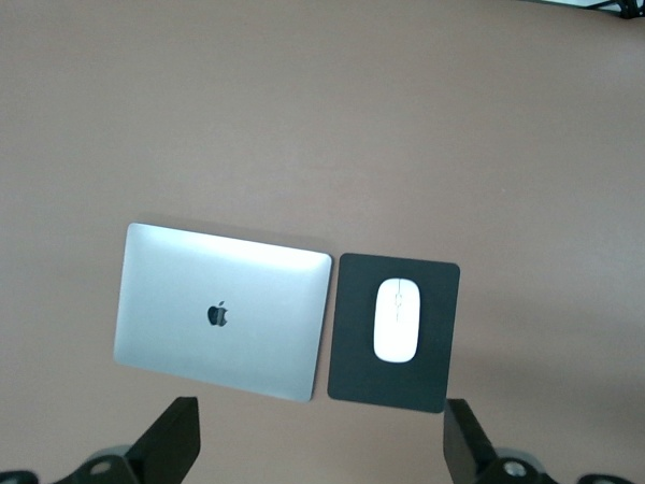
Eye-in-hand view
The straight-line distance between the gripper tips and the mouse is forty centimetres.
